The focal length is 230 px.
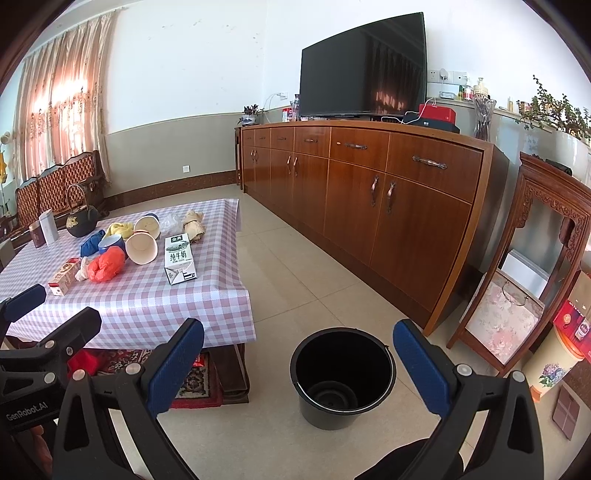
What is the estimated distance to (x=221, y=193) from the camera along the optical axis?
250.5cm

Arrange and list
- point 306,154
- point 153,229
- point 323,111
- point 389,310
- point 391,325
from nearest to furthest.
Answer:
1. point 153,229
2. point 391,325
3. point 389,310
4. point 306,154
5. point 323,111

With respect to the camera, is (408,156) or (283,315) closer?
(408,156)

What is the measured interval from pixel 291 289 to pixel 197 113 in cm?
253.9

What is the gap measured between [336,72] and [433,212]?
1215 mm

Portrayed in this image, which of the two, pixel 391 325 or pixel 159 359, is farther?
pixel 391 325

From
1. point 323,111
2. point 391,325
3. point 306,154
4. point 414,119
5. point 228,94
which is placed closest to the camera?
point 414,119

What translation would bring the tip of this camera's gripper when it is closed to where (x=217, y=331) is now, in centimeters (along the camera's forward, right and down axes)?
(25.1, -14.8, 10.4)

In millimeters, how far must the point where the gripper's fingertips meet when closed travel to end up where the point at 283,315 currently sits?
825

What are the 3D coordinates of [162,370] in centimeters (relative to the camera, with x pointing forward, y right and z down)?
(6.6, -5.1, 4.4)

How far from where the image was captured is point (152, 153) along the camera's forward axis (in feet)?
7.091

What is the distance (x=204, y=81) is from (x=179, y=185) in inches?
55.56

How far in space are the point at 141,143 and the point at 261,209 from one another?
182.8cm

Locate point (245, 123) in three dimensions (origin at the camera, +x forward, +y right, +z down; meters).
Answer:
(2.369, -0.641, -1.598)

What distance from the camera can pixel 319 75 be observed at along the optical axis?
130.7 centimetres

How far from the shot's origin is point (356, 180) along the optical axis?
3.233ft

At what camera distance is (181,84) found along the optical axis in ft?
6.266

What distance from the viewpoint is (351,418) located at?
0.452 meters

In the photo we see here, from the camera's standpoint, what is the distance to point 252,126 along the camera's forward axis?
6.164 feet

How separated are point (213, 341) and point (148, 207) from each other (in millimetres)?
2476

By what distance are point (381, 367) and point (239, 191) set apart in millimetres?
2470

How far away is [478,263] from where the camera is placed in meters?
0.820

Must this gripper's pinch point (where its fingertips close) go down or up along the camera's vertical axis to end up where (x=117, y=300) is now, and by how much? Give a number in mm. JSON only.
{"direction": "down", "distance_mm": 45}

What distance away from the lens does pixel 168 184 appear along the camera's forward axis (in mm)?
2458

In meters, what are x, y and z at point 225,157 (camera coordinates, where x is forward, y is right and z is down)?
(2.676, -0.944, -1.276)

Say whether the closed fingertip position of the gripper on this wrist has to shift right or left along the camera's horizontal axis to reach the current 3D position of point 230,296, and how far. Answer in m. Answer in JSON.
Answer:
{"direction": "left", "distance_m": 0.110}
